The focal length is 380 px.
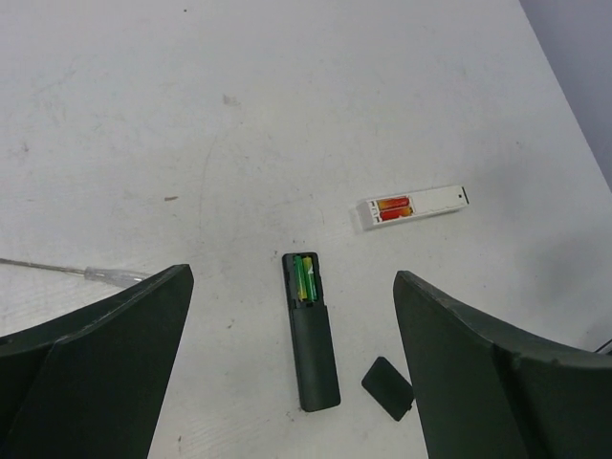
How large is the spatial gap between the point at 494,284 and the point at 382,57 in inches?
13.33

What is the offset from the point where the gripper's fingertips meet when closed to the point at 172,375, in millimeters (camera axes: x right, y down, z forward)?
(-106, 102, 166)

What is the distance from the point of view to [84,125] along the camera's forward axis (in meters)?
0.339

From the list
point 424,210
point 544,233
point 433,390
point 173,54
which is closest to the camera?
point 433,390

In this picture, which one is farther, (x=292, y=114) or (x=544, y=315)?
(x=544, y=315)

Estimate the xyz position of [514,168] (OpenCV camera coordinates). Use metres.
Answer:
(0.318, -0.098, 0.561)

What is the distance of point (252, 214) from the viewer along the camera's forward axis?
381mm

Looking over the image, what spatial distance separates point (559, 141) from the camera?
0.626 metres

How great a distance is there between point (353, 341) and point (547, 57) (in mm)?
679

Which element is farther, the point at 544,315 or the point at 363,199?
the point at 544,315

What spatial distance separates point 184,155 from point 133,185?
0.187 ft

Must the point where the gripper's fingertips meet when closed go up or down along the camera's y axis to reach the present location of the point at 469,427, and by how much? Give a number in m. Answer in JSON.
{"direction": "down", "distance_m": 0.025}

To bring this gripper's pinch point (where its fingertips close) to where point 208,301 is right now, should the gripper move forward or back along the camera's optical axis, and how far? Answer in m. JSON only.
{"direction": "forward", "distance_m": 0.193}

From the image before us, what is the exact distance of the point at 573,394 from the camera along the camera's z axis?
0.050 metres

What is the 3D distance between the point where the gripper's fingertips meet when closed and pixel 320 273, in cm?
24.6

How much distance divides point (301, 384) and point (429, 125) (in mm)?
376

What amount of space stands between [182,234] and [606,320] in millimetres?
611

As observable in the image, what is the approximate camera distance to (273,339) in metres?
0.356

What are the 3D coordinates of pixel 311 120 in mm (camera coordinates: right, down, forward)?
(8, -132, 438)

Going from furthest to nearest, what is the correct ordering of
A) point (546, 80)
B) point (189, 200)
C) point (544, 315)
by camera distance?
point (546, 80)
point (544, 315)
point (189, 200)

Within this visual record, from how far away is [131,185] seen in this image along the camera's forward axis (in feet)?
1.121

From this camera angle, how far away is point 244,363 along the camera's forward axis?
0.340m

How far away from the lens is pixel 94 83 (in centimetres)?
35.2

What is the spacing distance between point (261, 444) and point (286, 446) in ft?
0.077

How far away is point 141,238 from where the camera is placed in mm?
333

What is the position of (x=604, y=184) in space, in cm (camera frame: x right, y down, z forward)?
(52.4, -8.7, 64.6)

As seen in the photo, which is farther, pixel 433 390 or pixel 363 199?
pixel 363 199
